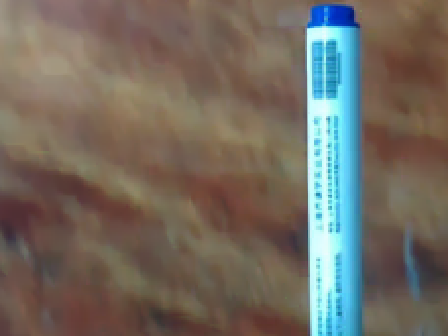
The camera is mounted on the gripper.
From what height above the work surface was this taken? approx. 34.6 centimeters
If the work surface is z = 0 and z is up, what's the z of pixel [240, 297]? approx. 0.0 centimeters
